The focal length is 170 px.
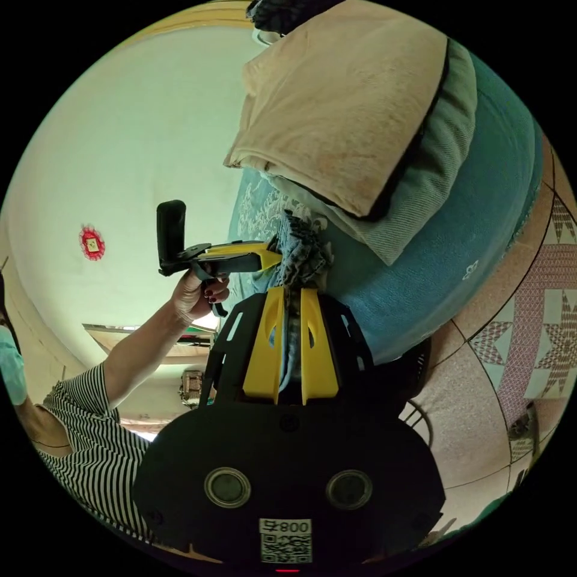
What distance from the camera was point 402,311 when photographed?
0.456ft

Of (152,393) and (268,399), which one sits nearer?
(268,399)

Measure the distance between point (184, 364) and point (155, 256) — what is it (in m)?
2.168

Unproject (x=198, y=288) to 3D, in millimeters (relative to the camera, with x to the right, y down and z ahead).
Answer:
(-141, -5, 243)

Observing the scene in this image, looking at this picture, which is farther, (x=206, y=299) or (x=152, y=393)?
(x=152, y=393)

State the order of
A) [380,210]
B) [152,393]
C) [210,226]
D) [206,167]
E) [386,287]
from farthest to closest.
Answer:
[152,393], [210,226], [206,167], [386,287], [380,210]

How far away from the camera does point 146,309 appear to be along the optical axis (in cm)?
136.5

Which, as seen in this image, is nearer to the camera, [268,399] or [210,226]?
[268,399]

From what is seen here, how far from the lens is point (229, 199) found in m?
0.925

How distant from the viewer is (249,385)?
0.061m

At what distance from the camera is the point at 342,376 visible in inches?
2.49

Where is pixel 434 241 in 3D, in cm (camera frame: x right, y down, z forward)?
(11.1, -3.9, 9.6)

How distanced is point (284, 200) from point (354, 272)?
224mm

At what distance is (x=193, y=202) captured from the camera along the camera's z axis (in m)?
0.851

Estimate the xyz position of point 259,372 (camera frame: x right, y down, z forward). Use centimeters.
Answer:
(-1.2, 3.4, 6.6)

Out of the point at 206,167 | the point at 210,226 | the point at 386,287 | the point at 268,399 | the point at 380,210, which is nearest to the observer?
the point at 268,399

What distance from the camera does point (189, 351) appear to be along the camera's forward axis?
7.563 feet

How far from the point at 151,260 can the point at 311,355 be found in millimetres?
1445

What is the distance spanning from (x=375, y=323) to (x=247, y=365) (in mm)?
134

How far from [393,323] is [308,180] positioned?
0.506 feet

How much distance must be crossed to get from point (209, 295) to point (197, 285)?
0.028 meters

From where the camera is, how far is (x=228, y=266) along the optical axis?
0.208m

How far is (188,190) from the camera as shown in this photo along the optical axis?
0.780 metres
